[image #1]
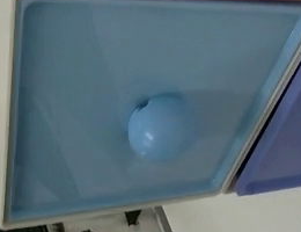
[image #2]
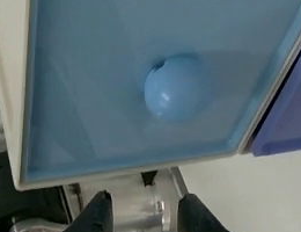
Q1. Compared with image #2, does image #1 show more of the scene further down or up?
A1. up

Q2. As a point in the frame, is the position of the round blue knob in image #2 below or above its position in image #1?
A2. above

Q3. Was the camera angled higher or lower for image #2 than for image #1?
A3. lower

